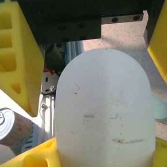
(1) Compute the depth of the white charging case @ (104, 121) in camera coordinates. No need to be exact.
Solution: Around 71 millimeters.
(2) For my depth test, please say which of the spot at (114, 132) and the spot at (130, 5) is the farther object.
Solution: The spot at (130, 5).
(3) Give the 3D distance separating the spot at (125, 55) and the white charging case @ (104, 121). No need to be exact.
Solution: The distance is about 29 millimeters.
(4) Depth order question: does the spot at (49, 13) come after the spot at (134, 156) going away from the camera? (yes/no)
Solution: Yes
